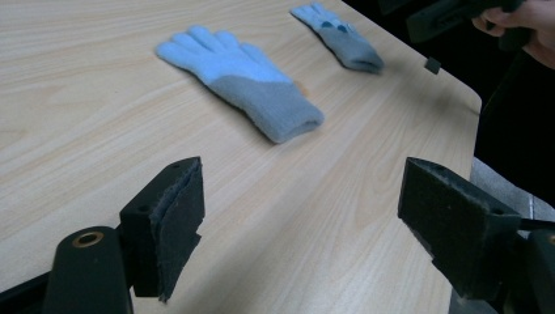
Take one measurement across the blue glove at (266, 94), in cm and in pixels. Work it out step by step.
Physical size ≈ 13.4 cm
Edge pixels: (182, 32), (312, 129)
Apparent size = sqrt((312 - 182)^2 + (129 - 32)^2) = 162 px
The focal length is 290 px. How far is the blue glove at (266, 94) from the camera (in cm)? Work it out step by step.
Depth = focal length * physical size / apparent size = 290 * 13.4 / 162 = 24.0 cm
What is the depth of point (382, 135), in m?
0.253
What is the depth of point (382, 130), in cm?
25.9
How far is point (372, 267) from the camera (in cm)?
16.5
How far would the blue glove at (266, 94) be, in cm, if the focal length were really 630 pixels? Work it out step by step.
Depth = focal length * physical size / apparent size = 630 * 13.4 / 162 = 52.1 cm
